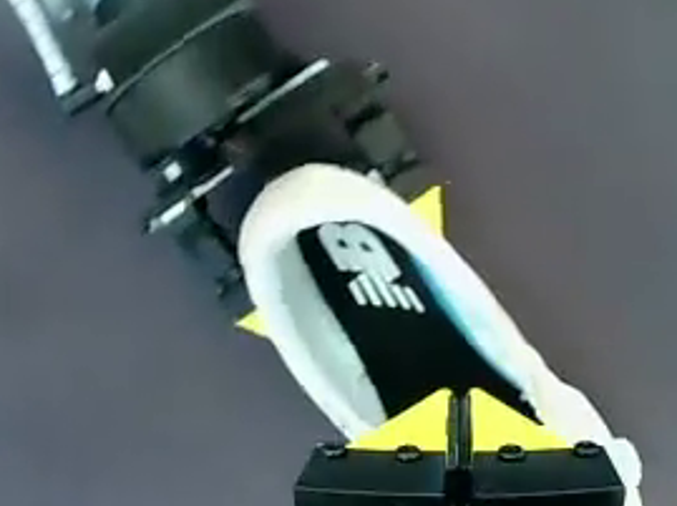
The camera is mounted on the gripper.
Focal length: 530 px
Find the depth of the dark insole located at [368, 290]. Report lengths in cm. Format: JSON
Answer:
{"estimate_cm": 26.1}
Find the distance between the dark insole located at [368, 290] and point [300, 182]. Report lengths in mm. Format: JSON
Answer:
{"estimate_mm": 85}
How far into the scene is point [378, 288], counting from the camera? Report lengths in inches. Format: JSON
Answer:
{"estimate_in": 10.2}
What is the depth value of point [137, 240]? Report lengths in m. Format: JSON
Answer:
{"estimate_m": 0.316}
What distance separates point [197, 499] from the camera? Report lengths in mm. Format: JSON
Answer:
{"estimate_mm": 318}
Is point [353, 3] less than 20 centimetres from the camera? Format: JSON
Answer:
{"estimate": false}
